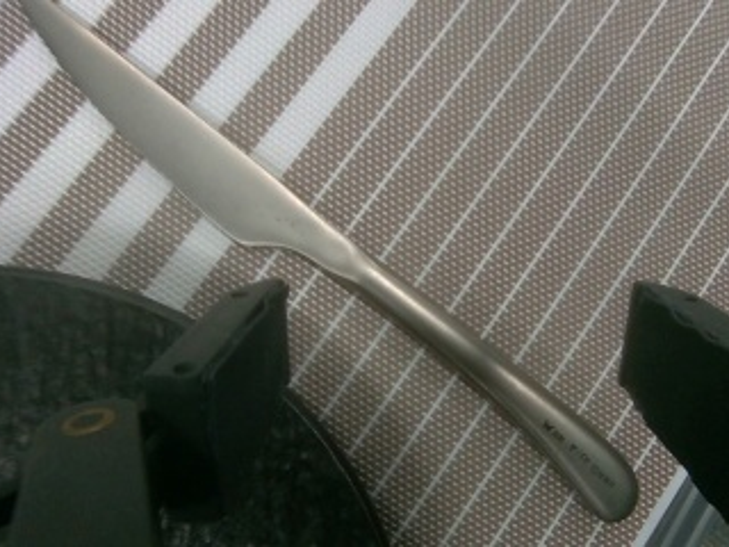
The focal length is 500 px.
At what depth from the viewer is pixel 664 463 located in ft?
0.50

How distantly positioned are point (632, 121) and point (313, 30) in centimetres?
10.7

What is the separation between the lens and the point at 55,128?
0.15 m

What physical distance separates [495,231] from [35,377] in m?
0.13

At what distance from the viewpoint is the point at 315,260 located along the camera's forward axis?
15.0cm

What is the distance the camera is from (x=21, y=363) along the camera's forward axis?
131 millimetres

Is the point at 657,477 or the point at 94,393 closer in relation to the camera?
the point at 94,393

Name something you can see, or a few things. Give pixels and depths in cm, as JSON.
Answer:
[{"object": "knife", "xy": [304, 233], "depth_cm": 15.0}, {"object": "striped placemat", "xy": [611, 172], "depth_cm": 15.6}]

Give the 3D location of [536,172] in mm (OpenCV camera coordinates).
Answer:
(55, -33, 155)

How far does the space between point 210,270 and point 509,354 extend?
94 mm

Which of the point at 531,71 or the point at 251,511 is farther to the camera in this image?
the point at 531,71

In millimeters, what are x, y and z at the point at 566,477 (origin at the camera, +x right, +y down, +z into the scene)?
(62, 63, 147)

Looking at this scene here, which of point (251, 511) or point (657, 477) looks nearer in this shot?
point (251, 511)

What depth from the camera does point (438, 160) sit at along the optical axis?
0.505 feet

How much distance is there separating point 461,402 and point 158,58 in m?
0.14

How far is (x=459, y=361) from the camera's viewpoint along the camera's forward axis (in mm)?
145

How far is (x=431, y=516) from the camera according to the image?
0.15 metres

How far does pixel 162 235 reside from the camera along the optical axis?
5.91 inches
